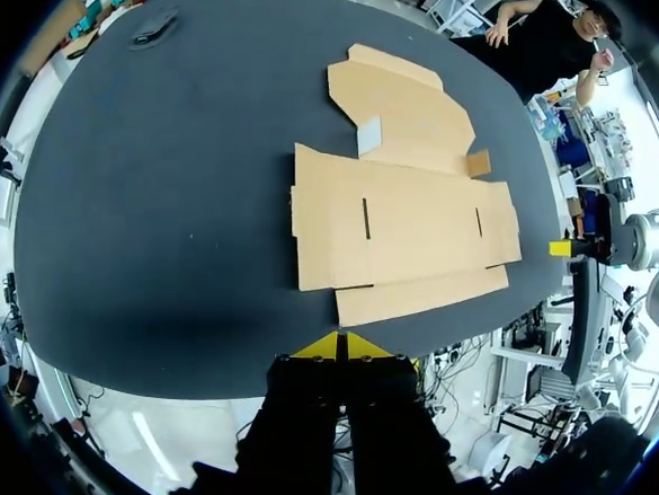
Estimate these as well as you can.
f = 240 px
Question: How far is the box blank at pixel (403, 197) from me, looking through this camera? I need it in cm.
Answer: Measured from the camera, the box blank at pixel (403, 197) is 26.4cm away.

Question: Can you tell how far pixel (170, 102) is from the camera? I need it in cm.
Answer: The camera is separated from pixel (170, 102) by 19.3cm.

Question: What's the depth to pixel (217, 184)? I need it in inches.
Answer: From the lens, pixel (217, 184) is about 8.1in away.

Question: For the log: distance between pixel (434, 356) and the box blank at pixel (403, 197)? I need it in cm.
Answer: Measured point to point, pixel (434, 356) and the box blank at pixel (403, 197) are 115.4cm apart.

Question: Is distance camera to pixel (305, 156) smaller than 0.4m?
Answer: yes

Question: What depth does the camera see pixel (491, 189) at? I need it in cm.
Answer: From where the picture was taken, pixel (491, 189) is about 32.2cm away.

